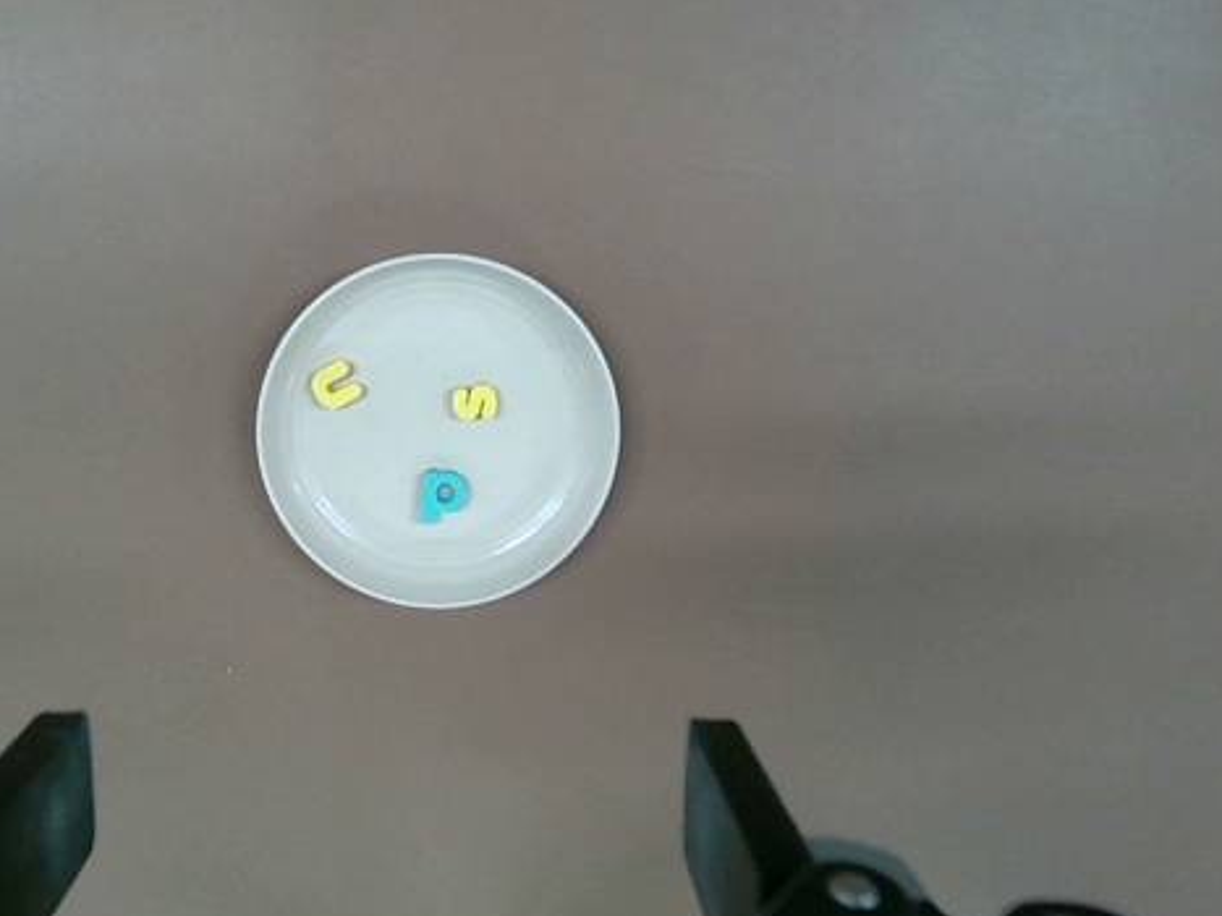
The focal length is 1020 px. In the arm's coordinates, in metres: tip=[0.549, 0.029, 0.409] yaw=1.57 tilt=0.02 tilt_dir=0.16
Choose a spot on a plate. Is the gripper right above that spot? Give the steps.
Plate: at (438, 422)
Where the gripper would land: (435, 382)
Gap right in the image ≈ 0.001 m
Gap up in the image ≈ -0.023 m
Image right, in the arm's axes = (cos(yaw), sin(yaw)) = (cos(1.57), sin(1.57)) = (0.001, 1.000)
Image up, in the arm's axes = (-sin(yaw), cos(yaw)) = (-1.000, 0.001)
Move = gap right × image right + gap up × image up = 0.001 × (0.001, 1.000) + (-0.023) × (-1.000, 0.001) = (0.023, 0.001) m
New position = tip + move = (0.549, 0.029) + (0.023, 0.001) = (0.572, 0.030) m
Length of the move = √(0.023² + 0.001²) = 0.023 m
Lined up (within 0.02 m)? 0.023 ≥ 0.02, so no
